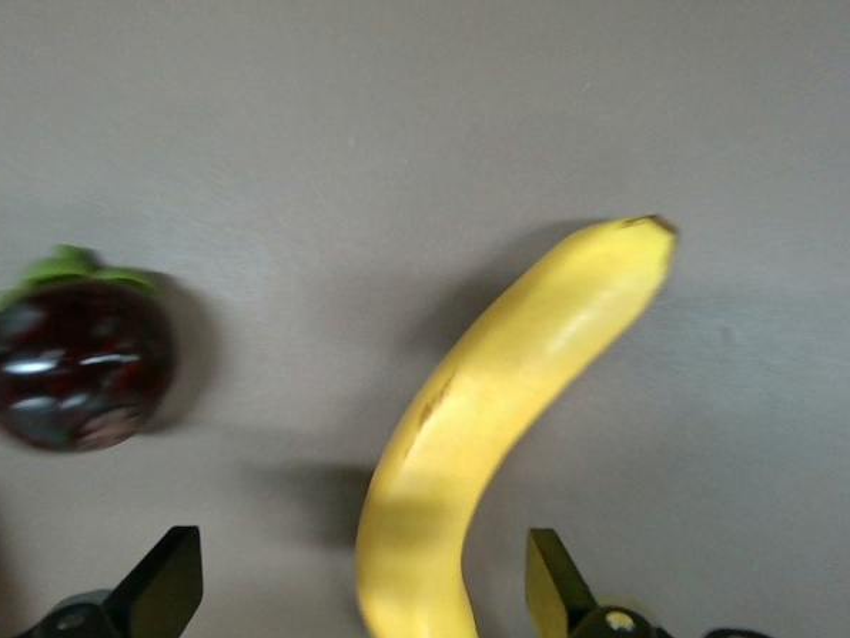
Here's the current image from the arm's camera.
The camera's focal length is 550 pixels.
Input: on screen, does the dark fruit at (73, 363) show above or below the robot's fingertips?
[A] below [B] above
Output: B
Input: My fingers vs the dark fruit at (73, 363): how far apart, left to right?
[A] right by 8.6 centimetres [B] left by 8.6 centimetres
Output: B
